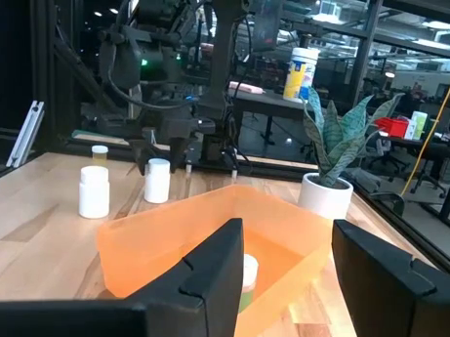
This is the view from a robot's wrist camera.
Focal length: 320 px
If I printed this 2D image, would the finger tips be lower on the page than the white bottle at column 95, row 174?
Yes
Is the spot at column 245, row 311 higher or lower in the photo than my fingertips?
Lower
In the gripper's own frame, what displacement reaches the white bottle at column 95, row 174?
Left by 24.7 centimeters, down by 9.9 centimeters, forward by 32.3 centimeters
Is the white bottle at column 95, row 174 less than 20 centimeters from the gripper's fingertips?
No
